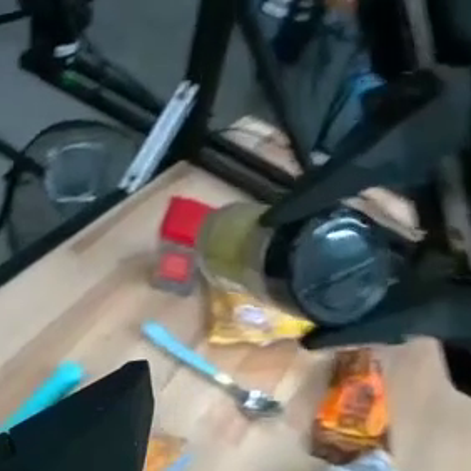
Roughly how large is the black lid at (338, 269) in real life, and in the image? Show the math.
True size ≈ 3.9 cm
Endpoints: (321, 218), (355, 319)
Size in the image = sqrt((355 - 321)^2 + (319 - 218)^2) = 107 px
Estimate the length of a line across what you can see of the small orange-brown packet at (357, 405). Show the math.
True size ≈ 6.6 cm
Endpoints: (321, 405), (386, 405)
Size in the image = 386 - 321 = 65 px
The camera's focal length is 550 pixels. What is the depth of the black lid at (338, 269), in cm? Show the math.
Depth = focal length * true size / size in the image = 550 * 3.9 / 107 = 20.0 cm
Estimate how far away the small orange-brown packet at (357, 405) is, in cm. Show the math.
Depth = focal length * true size / size in the image = 550 * 6.6 / 65 = 55.8 cm
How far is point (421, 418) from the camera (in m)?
0.567
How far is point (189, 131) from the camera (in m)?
0.709
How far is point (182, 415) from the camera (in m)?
0.486
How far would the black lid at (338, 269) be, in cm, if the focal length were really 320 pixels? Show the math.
Depth = focal length * true size / size in the image = 320 * 3.9 / 107 = 11.7 cm
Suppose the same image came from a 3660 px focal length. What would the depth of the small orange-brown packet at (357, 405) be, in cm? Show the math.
Depth = focal length * true size / size in the image = 3660 * 6.6 / 65 = 371.6 cm
